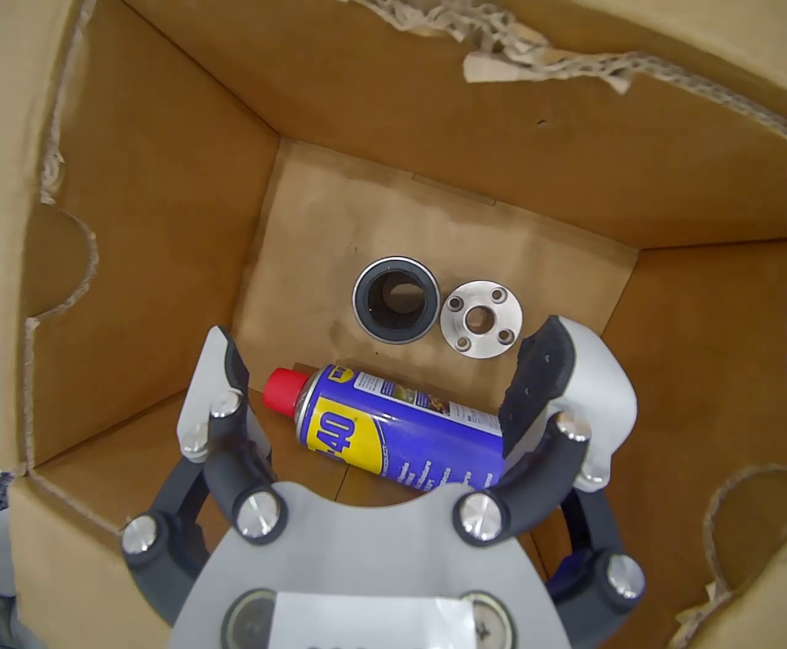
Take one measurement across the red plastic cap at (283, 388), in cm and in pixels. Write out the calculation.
True span ≈ 3.0 cm
Edge pixels: (275, 409), (291, 370)
Span in pixels = √((291 - 275)² + (409 - 370)²) = 42 px
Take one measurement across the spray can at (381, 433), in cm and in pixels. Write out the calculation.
True span ≈ 5.9 cm
Edge pixels: (369, 470), (398, 384)
Span in pixels = √((398 - 369)² + (470 - 384)²) = 91 px
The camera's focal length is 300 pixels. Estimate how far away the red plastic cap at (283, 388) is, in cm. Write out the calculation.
Depth = focal length · true span / span in pixels = 300 · 3.0 / 42 = 21.4 cm
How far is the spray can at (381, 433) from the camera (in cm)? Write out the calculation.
Depth = focal length · true span / span in pixels = 300 · 5.9 / 91 = 19.5 cm
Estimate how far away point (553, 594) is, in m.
0.06
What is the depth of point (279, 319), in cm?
25.0
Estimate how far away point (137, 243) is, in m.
0.15
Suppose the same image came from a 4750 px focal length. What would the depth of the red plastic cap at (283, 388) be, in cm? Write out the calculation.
Depth = focal length · true span / span in pixels = 4750 · 3.0 / 42 = 339.3 cm
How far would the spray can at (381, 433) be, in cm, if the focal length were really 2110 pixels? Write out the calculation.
Depth = focal length · true span / span in pixels = 2110 · 5.9 / 91 = 136.8 cm
